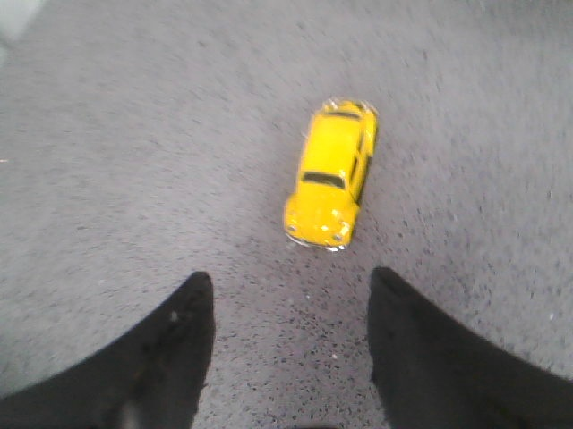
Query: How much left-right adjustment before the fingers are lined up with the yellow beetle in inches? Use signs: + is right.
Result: 1.0
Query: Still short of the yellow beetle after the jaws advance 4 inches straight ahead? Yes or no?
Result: Yes.
